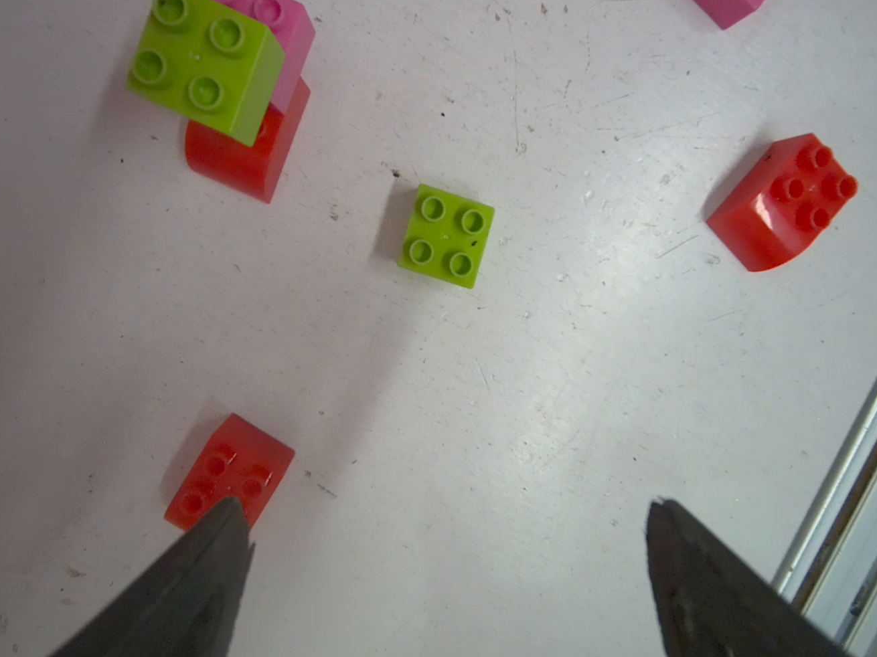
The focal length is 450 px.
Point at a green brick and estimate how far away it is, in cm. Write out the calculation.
Position in the image: (209, 55)
Opposite edges: (182, 114), (232, 9)
Size in the image = √((232 − 182)² + (114 − 9)²) = 116 px
Actual size ≈ 3.1 cm
Distance from the camera = focal length × actual size ÷ size in the image = 450 × 3.1 ÷ 116 = 12.0 cm
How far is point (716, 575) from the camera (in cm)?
7.3
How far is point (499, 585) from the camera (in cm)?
20.5
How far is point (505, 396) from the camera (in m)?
0.200
